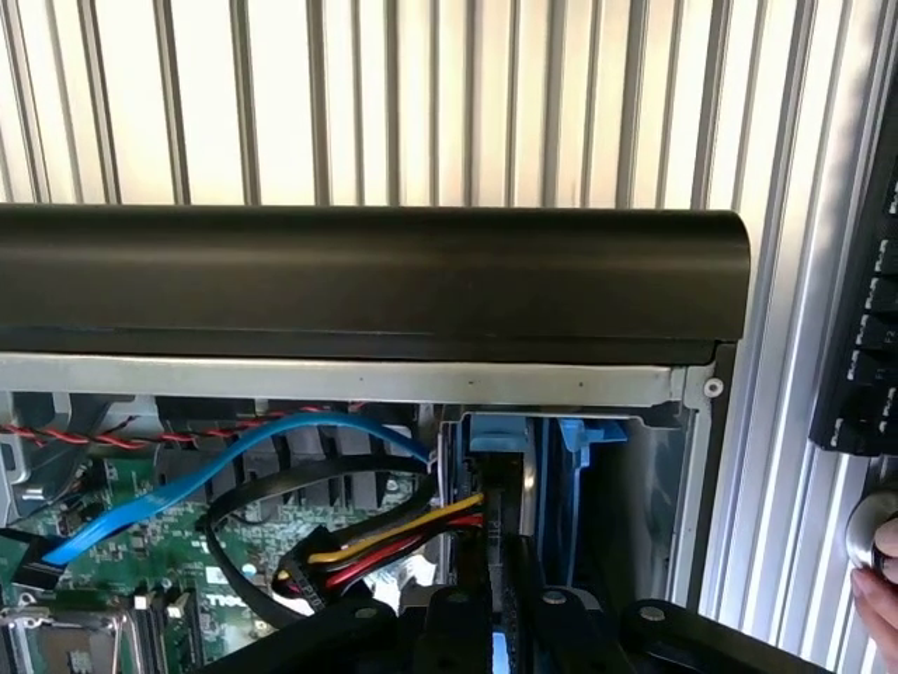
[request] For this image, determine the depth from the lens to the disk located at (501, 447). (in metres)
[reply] Approximately 0.16 m.
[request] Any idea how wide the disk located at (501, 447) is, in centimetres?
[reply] Somewhere near 1 cm.
